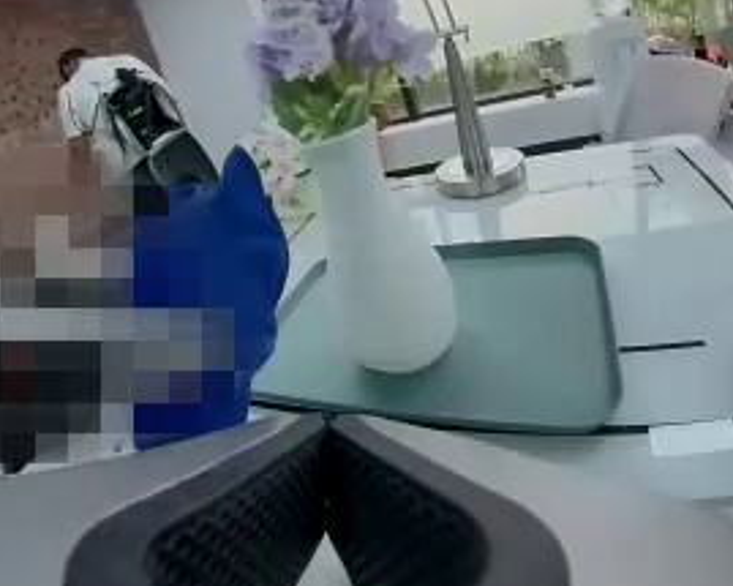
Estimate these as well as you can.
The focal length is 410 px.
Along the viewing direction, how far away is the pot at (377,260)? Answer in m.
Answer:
The depth is 0.299 m.
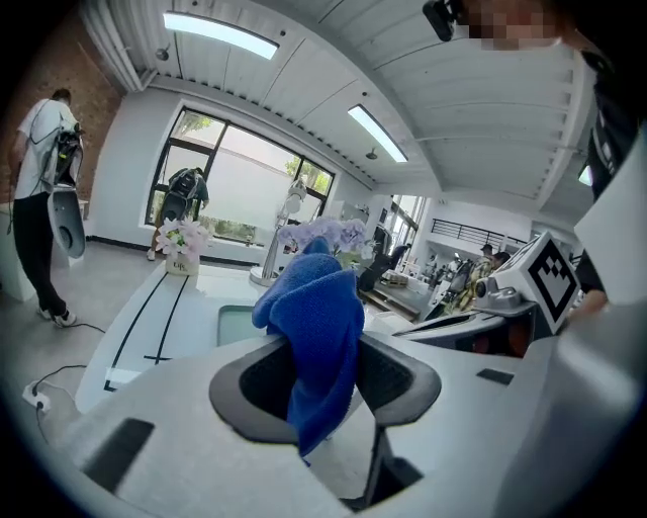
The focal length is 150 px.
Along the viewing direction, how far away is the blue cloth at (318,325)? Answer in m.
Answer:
The depth is 0.086 m.
